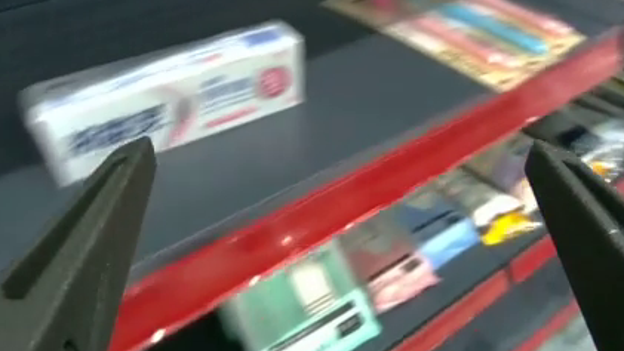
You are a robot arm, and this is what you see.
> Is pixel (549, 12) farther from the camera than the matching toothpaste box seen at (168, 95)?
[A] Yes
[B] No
[A]
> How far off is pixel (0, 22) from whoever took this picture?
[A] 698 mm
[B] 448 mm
[B]
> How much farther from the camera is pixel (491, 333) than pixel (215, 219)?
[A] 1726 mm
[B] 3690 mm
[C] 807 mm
[C]
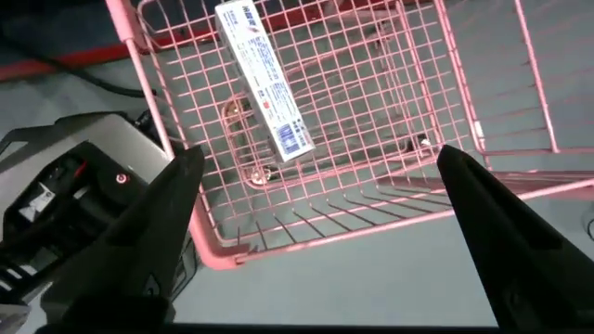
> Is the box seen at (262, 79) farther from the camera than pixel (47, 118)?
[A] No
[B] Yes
[A]
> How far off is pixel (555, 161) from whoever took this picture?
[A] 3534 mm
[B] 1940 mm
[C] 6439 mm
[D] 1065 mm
[D]
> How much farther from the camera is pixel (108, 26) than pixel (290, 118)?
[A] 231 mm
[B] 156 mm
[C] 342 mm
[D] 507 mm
[D]
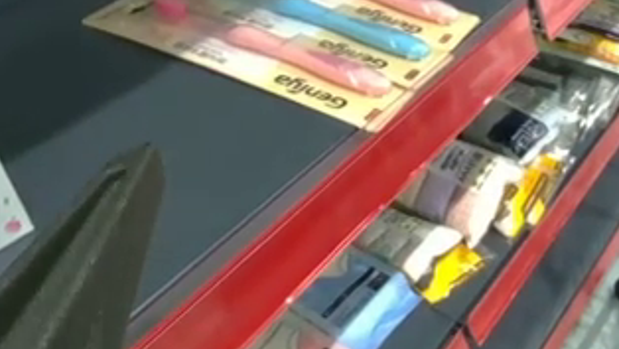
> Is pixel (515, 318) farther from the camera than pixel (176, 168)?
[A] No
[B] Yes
[B]
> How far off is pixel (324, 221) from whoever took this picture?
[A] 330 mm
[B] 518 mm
[A]
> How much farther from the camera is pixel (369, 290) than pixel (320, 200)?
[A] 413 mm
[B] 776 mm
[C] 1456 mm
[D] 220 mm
[A]
